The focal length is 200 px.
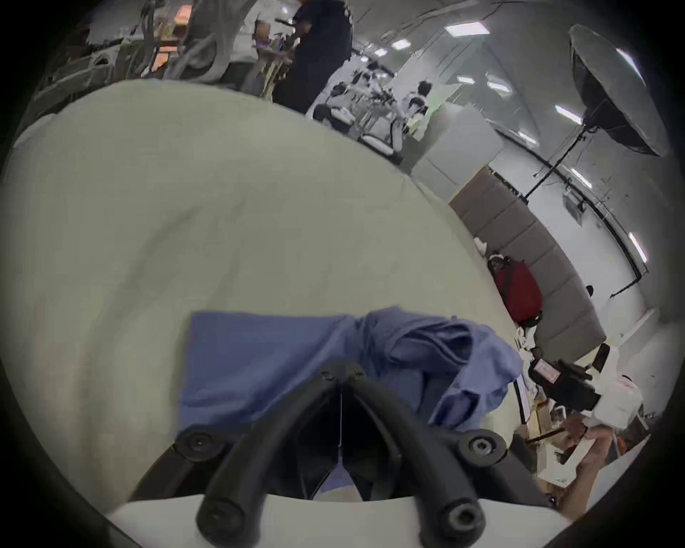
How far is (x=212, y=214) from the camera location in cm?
16.5

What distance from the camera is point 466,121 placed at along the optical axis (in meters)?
2.074

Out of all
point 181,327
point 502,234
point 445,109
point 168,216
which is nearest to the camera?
point 181,327

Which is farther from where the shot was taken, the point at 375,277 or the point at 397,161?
the point at 397,161

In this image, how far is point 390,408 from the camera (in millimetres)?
65

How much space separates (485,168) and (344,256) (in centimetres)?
125.3

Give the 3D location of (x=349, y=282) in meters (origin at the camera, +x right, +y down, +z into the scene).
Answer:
(0.007, 0.009, 0.213)

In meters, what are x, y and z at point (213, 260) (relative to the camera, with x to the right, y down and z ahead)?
(-0.104, -0.011, 0.142)

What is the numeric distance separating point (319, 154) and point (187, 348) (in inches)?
18.07

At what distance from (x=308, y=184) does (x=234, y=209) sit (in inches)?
5.71

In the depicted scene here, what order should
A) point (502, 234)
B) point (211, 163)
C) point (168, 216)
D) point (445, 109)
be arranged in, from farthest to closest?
point (445, 109) > point (502, 234) > point (211, 163) > point (168, 216)

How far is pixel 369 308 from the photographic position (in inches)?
8.16

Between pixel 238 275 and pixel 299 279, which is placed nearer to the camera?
pixel 238 275

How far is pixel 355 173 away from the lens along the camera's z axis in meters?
0.457

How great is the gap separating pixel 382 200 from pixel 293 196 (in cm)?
24.6

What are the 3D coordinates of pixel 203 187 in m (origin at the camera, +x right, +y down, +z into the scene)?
(-0.154, -0.096, 0.177)

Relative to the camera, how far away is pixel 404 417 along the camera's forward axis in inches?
2.32

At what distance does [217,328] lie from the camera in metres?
0.111

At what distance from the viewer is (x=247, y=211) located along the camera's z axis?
193 millimetres

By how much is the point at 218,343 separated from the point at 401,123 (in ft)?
10.492

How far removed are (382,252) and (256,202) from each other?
184 millimetres

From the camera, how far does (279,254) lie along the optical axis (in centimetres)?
18.4

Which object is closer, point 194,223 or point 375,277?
point 194,223
